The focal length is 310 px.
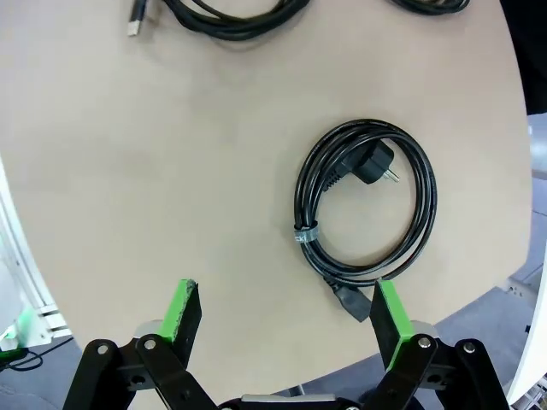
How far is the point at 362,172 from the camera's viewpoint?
251 mm

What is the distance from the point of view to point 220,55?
0.22 meters

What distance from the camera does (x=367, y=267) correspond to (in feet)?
0.93

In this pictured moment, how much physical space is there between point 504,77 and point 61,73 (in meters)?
0.48

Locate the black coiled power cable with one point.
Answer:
(302, 235)

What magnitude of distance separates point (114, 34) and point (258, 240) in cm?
21.7

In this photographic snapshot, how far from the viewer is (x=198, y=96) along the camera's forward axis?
22.7 centimetres

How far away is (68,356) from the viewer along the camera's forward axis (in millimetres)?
1029

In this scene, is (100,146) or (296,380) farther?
(296,380)

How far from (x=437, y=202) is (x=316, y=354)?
0.671 ft

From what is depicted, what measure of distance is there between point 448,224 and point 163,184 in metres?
0.29

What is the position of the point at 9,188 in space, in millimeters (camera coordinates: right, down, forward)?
(-243, -22, 205)

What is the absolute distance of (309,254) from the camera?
10.16 inches

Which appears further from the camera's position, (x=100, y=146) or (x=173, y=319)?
(x=100, y=146)

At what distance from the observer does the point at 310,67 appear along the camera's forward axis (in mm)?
239

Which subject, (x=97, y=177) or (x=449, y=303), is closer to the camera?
(x=97, y=177)

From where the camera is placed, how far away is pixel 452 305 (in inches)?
13.21

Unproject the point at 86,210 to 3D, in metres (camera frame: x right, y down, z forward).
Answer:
(-0.159, -0.001, 0.227)
